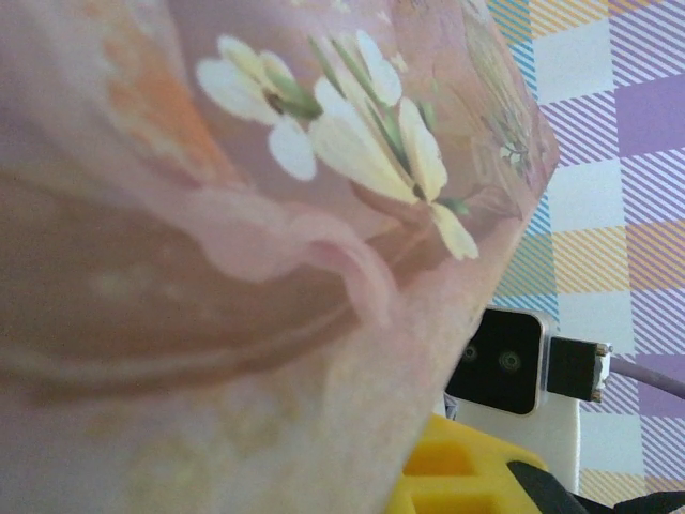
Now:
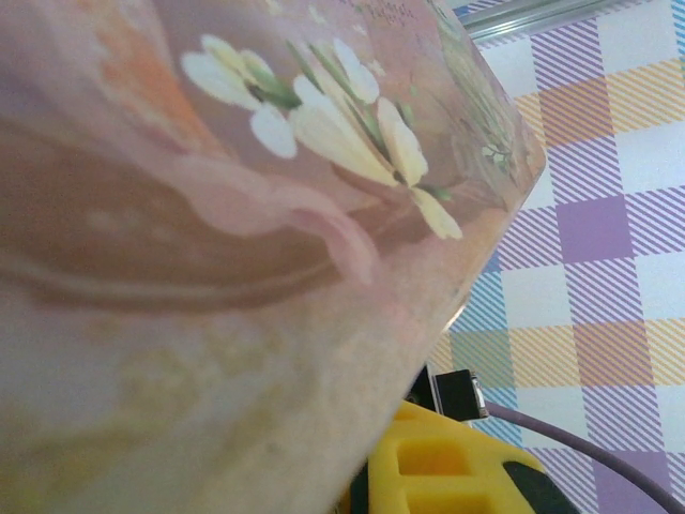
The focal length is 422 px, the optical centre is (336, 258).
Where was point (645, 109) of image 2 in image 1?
out of view
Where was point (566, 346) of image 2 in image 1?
[616, 249]
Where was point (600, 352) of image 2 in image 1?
[656, 254]
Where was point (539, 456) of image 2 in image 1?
hidden
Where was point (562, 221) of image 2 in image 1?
[621, 107]
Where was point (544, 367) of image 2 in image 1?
[590, 272]
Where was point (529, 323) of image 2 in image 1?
[575, 226]
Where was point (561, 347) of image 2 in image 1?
[610, 250]
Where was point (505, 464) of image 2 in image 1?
on the gripper
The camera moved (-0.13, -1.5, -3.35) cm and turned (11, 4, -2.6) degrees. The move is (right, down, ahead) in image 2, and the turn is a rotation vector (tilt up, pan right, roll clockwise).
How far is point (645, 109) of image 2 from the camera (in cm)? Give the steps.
Match in image 1: out of view, so can't triangulate
Estimated depth ≈ 58.4 cm
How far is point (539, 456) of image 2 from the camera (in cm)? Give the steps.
Match in image 1: hidden, so can't triangulate
Estimated depth ≈ 60.8 cm
